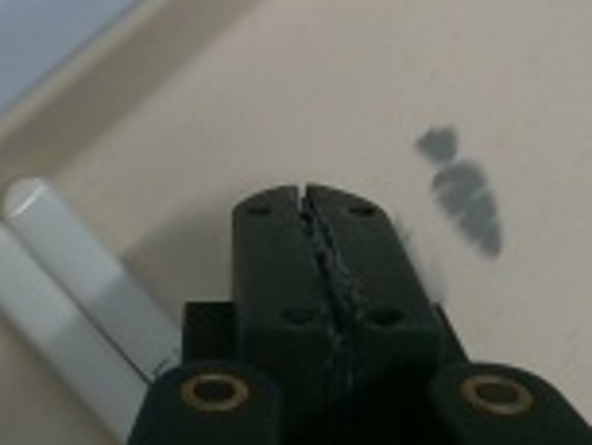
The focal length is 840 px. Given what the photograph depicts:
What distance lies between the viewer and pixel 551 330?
0.12m

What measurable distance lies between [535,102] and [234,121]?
0.05 m

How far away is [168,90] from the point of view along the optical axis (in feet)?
0.41

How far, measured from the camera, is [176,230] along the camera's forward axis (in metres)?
0.12

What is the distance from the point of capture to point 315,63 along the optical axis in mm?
129

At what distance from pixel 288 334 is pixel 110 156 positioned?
0.05 metres

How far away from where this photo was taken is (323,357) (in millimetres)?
77

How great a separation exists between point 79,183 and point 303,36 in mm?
41

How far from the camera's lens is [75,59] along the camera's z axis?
0.369 ft

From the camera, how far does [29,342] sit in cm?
11.0

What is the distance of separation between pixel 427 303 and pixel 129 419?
0.158 feet

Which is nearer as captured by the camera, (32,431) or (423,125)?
(32,431)

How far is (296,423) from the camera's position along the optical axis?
0.258 feet

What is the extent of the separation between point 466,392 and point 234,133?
62 millimetres

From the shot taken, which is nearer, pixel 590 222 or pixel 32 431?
pixel 32 431

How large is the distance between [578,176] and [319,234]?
55mm

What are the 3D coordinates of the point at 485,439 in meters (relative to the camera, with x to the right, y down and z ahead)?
(0.015, 0.017, 0.068)

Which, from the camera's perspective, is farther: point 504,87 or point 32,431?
point 504,87

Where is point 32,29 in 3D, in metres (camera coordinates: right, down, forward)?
(-0.040, -0.029, 0.124)

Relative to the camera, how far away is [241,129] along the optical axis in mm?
124

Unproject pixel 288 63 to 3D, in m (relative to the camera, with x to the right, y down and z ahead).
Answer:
(-0.001, -0.024, 0.128)
